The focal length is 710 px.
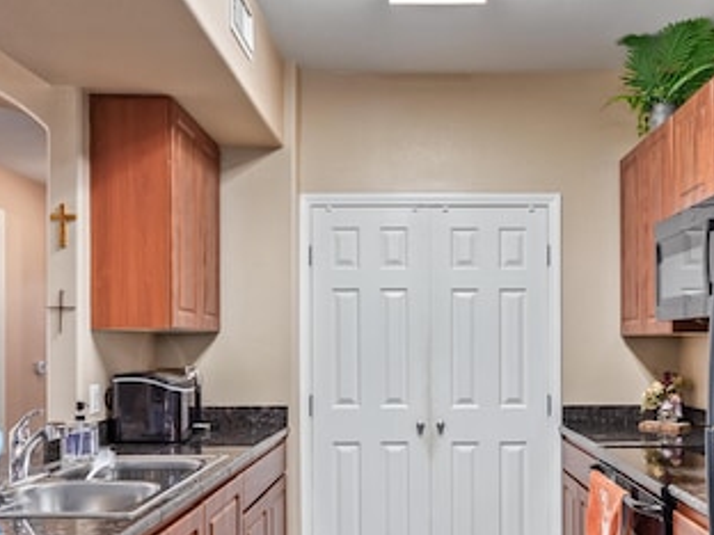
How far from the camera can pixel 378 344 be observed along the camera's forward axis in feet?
11.8

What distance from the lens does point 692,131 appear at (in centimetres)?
260

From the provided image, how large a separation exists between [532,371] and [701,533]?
1.87 meters

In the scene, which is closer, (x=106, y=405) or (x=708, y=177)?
(x=708, y=177)

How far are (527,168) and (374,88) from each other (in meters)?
0.89

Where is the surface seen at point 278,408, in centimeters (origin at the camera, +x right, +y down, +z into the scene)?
(-38, 71, 353)

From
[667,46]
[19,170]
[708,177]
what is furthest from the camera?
[19,170]

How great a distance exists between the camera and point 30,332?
533cm

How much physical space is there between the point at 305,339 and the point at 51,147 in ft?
4.69

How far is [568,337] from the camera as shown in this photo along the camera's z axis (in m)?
3.53

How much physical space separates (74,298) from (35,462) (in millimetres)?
624

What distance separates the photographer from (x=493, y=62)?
3.54 meters

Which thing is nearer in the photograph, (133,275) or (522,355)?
(133,275)

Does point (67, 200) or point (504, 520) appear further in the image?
point (504, 520)

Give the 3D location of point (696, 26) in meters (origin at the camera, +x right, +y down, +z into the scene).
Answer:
(1.37, -0.96, 2.84)

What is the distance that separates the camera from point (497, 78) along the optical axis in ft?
12.1

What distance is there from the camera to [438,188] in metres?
3.67

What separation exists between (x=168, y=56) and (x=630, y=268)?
2.24 meters

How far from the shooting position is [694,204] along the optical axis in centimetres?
254

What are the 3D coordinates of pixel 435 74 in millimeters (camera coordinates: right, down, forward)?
(418, -974, 3708)

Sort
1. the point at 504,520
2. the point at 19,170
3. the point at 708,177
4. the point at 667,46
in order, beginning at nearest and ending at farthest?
the point at 708,177, the point at 667,46, the point at 504,520, the point at 19,170

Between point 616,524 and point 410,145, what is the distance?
219 centimetres

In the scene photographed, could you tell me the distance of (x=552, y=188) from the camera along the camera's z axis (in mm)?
3623
